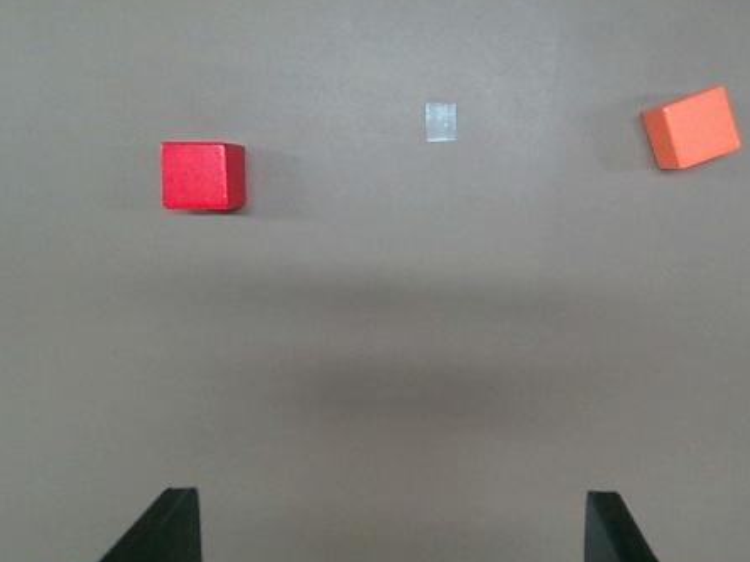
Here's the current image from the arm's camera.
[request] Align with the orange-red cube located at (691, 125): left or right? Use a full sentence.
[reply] The orange-red cube located at (691, 125) is positioned to the gripper's right.
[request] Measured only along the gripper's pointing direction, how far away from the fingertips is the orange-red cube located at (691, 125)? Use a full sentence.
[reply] Measured along the approach axis, the fingertips are short of the orange-red cube located at (691, 125) by 335 mm.
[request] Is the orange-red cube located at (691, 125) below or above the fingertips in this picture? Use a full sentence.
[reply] The orange-red cube located at (691, 125) appears above the fingertips in the picture.
